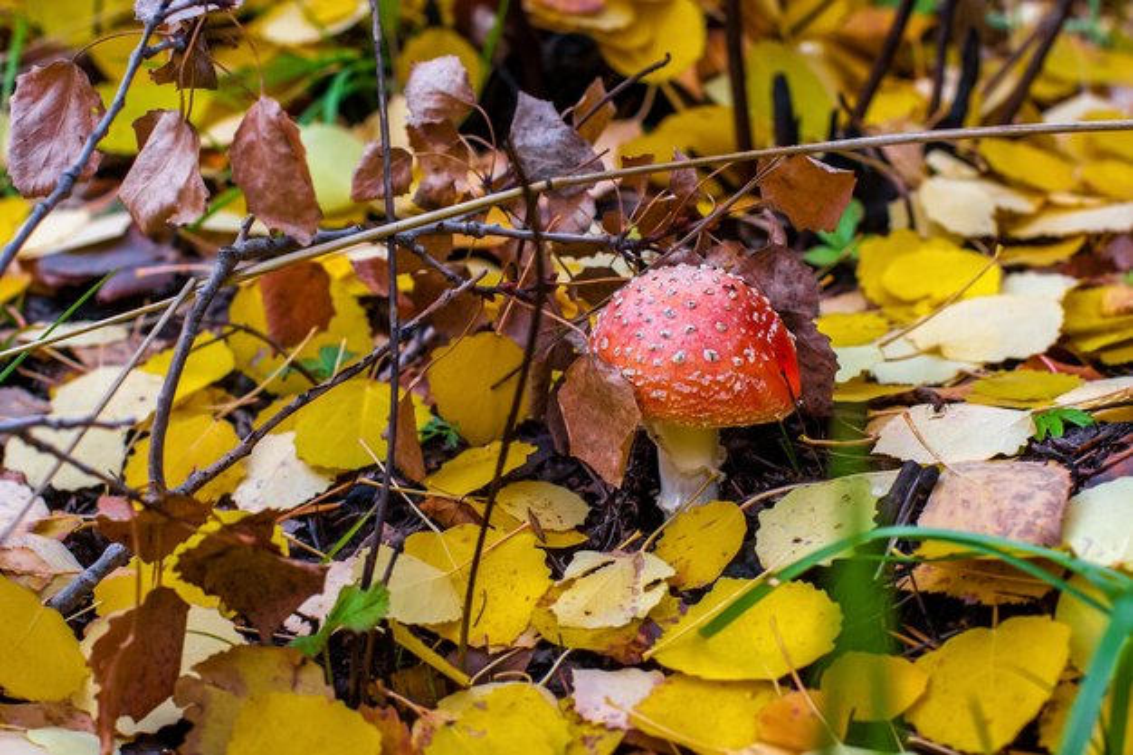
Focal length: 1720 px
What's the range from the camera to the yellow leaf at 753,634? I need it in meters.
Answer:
0.575 m
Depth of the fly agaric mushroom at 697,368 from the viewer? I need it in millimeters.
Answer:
600 mm
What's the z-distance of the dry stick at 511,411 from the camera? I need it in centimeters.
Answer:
56.9 cm
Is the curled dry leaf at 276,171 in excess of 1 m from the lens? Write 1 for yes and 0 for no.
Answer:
0
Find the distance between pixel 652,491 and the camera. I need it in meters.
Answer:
0.685 m
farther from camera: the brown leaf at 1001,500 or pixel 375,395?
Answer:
pixel 375,395
